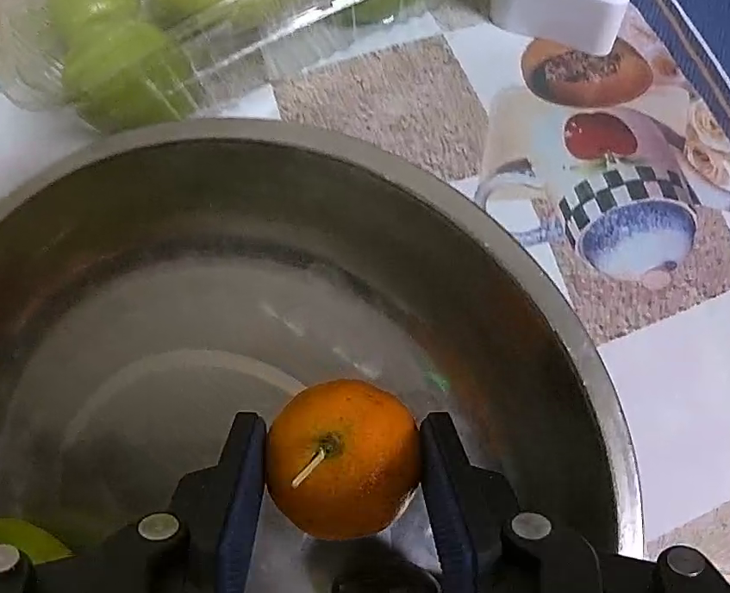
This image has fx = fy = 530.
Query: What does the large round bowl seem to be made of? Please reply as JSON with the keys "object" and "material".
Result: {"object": "large round bowl", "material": "metal"}
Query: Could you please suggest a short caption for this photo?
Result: Gripper holding an orange over a bowl
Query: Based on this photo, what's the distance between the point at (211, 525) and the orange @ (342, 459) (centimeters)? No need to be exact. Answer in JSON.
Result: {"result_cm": 4}
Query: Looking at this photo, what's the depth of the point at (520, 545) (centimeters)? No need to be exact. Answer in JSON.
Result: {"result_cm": 7}
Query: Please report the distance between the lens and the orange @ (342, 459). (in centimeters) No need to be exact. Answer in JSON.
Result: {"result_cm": 11}
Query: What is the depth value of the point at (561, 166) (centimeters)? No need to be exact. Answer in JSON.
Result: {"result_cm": 16}
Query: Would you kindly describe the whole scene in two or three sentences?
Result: A dark two-fingered gripper holds a small orange citrus fruit with a short stem above a wide, shiny round bowl. Behind the bowl, a clear plastic container holds round green fruit. The table covering has a checked pattern printed with a mug and food pictures.
